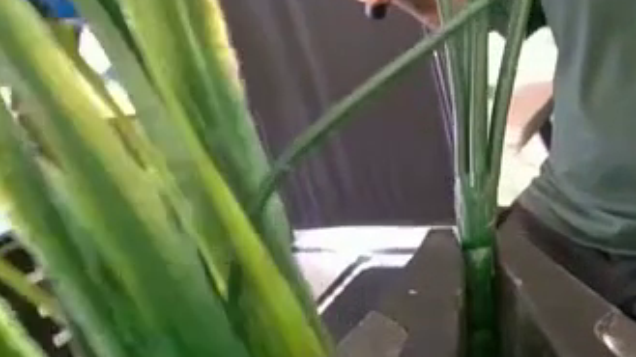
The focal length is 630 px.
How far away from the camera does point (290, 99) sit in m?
2.501

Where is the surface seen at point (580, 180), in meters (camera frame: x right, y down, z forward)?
(0.319, 0.003, 0.722)

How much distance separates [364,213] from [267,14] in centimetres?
86.7

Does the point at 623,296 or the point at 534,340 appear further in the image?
the point at 623,296

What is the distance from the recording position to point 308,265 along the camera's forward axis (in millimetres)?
2597

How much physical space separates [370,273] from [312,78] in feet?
2.524

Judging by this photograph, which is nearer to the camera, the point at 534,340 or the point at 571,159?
the point at 534,340

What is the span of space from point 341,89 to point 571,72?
5.577 feet

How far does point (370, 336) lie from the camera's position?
6.8 cm

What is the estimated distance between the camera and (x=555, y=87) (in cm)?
74.9

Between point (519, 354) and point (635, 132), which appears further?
point (635, 132)

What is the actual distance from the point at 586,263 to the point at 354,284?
1.643 metres

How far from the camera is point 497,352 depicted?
89 mm

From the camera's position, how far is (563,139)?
2.448 feet

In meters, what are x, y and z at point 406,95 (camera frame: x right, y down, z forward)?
(0.335, -0.310, 2.299)

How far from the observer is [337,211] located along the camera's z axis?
8.702 ft

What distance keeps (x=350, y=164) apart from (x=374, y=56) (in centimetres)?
46.9

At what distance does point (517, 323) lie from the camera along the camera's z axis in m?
0.077

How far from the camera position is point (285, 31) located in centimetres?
236.2

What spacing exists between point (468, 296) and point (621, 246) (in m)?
0.690

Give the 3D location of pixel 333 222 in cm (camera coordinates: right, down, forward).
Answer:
(7.6, 18.6, 269.3)
